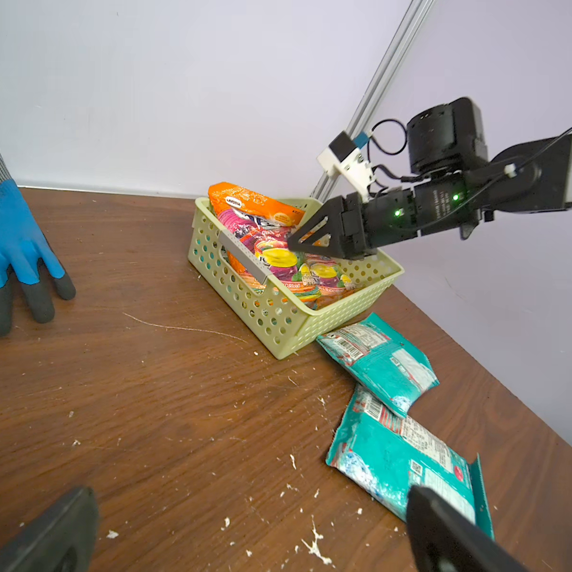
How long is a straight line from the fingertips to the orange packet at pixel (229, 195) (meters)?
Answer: About 0.394 meters.
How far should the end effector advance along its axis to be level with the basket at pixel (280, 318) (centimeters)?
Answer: 25.5 centimeters.
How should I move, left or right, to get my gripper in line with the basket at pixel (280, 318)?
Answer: Should be right.
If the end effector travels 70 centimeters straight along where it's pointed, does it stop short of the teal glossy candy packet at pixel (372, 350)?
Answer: No.
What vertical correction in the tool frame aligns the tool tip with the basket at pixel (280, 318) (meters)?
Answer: The TCP, moving up or down in the gripper frame to center on the basket at pixel (280, 318), needs to go 0.083 meters down.
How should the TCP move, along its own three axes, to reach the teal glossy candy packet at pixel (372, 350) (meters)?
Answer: You'd move 0.164 meters to the right, 0.146 meters down and 0.292 meters forward.
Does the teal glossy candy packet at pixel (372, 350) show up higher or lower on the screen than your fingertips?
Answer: The teal glossy candy packet at pixel (372, 350) is higher in the picture.
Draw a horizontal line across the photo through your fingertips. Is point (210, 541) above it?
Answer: No.
